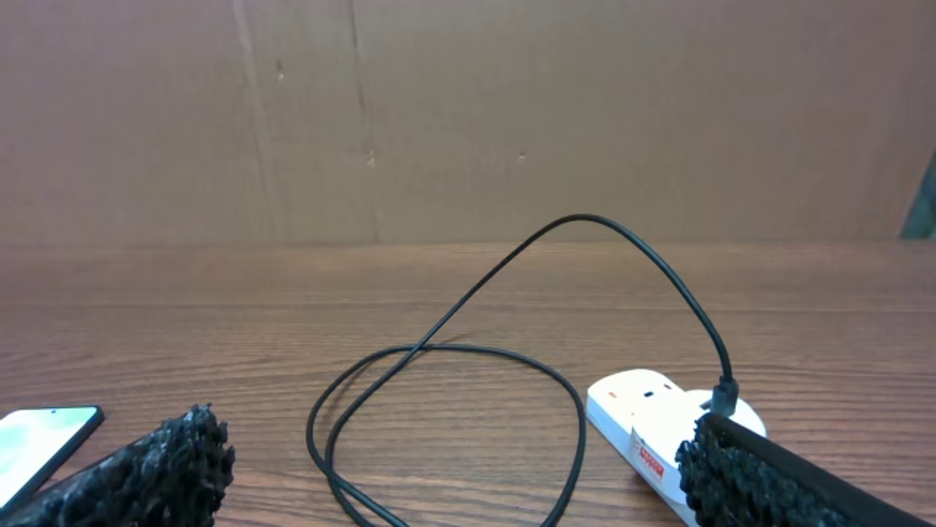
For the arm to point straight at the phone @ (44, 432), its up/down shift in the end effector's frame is 185 millimetres down.
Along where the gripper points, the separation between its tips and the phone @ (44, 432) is 186 millimetres.
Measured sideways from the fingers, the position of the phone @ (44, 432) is 307 millimetres to the left.
